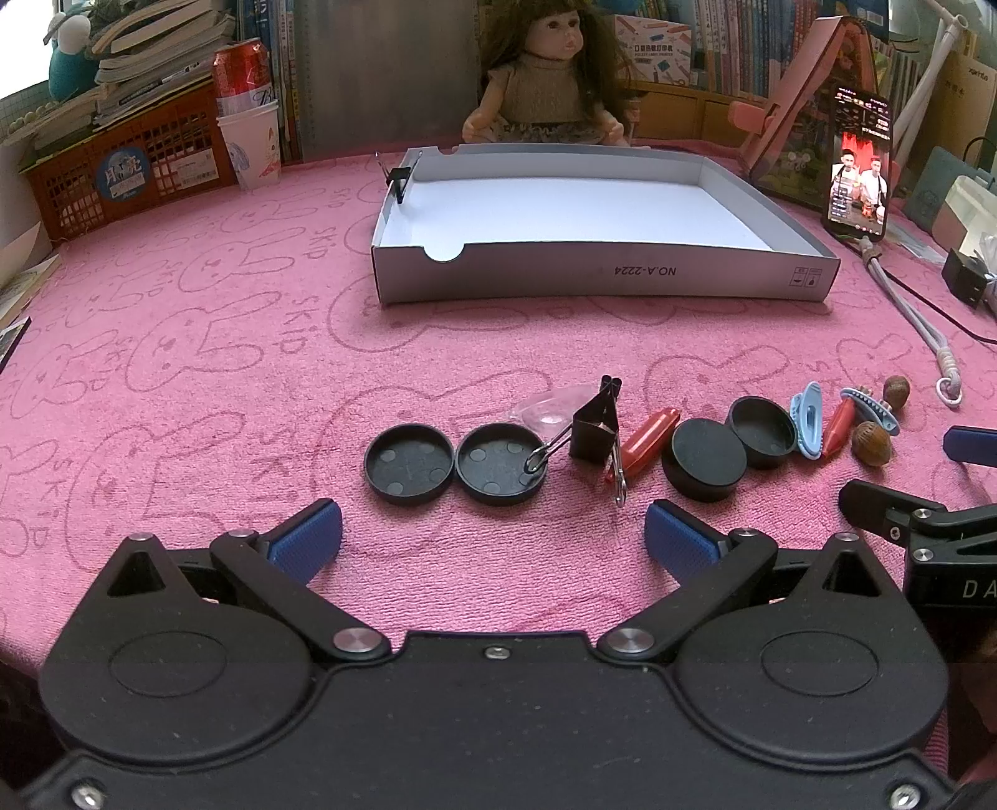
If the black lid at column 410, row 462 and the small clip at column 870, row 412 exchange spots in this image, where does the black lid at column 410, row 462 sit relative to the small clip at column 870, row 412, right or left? right
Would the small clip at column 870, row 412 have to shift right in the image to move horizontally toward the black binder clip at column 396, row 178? no
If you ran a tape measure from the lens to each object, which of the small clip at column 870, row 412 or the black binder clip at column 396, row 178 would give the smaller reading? the small clip
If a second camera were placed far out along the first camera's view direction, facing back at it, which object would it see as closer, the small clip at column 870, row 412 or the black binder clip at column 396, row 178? the black binder clip
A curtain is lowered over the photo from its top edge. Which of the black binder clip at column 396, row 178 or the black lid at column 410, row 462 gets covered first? the black binder clip
